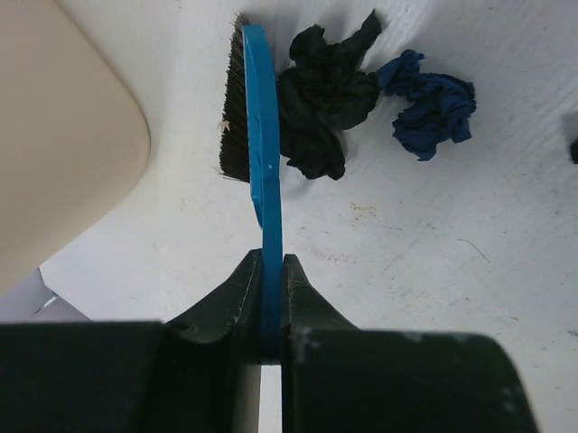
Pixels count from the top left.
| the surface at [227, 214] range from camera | 0.266 meters |
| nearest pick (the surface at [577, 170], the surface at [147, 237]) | The surface at [577, 170] |
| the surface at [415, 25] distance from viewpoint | 0.140 meters |
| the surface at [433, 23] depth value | 0.137 meters |
